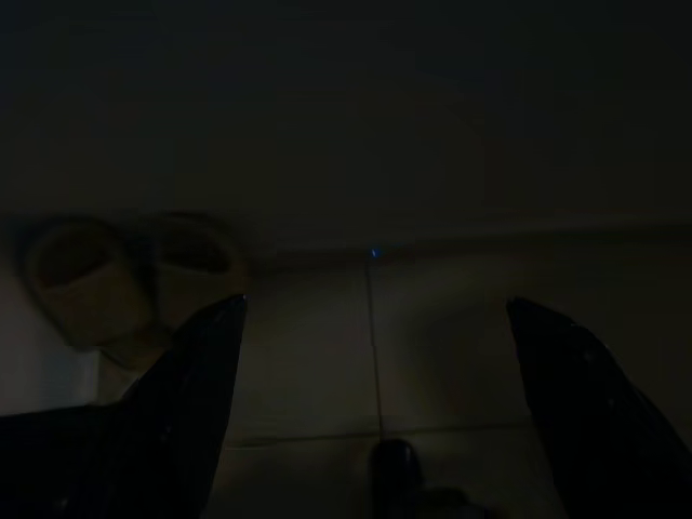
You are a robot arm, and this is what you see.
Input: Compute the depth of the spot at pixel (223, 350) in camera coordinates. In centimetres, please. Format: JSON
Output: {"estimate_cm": 9.2}
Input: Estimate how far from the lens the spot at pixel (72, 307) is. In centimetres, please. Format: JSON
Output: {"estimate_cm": 46.8}
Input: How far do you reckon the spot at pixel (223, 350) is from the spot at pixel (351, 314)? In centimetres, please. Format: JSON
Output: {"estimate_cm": 63.1}
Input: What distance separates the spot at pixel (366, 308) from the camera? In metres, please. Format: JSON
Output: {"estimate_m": 0.723}
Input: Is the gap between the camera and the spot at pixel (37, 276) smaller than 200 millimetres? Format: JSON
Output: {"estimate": false}
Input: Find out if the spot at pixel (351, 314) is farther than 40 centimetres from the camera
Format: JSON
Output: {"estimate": true}
